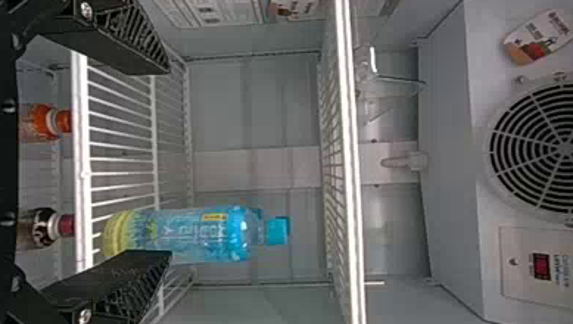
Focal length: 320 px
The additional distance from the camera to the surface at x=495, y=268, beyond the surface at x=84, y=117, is 10.1 centimeters.
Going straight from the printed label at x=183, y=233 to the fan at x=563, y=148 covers 45.5 centimeters.
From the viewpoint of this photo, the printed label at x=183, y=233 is 35.1 centimeters away.
